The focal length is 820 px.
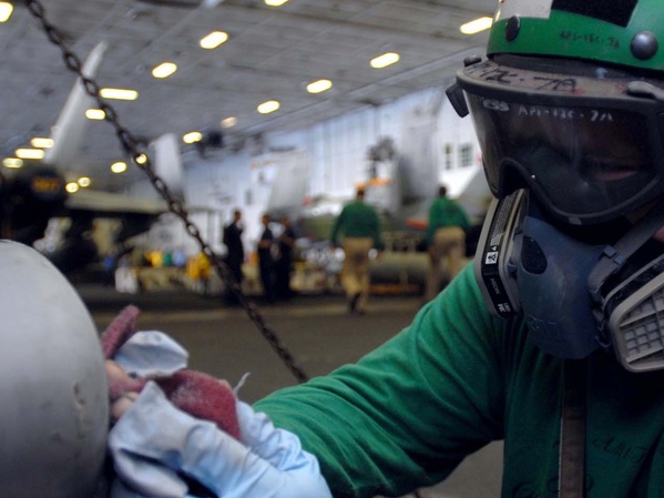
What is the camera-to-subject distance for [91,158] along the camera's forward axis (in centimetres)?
3452

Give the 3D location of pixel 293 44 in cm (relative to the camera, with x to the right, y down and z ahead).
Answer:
(-82, -444, 1833)

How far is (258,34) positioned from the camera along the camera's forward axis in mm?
17555

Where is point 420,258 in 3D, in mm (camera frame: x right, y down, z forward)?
(1579, 177, 14566)

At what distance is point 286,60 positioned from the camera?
64.8 feet

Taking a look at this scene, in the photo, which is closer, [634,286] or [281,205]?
[634,286]

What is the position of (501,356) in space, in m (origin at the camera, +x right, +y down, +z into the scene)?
(0.25, 0.16, 1.19)

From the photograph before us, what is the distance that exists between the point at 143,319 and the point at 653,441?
10235mm

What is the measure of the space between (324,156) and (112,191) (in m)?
9.53

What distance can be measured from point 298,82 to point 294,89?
88 cm

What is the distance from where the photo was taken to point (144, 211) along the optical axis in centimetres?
1661

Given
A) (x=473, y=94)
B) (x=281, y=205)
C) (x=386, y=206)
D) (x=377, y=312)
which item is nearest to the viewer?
(x=473, y=94)

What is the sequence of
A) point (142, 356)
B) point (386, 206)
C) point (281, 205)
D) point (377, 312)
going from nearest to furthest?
point (142, 356) → point (377, 312) → point (386, 206) → point (281, 205)

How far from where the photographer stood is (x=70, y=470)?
2.12ft

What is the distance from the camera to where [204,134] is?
2984 centimetres

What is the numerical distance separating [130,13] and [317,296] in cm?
643

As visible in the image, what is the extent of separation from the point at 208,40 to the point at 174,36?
702mm

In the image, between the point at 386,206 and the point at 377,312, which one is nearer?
the point at 377,312

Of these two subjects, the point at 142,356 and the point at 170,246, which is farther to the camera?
the point at 170,246

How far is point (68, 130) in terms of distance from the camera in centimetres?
1396

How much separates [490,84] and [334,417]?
1.64 ft

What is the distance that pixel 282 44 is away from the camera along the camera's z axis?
1834cm

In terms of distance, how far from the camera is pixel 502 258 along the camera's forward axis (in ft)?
3.33
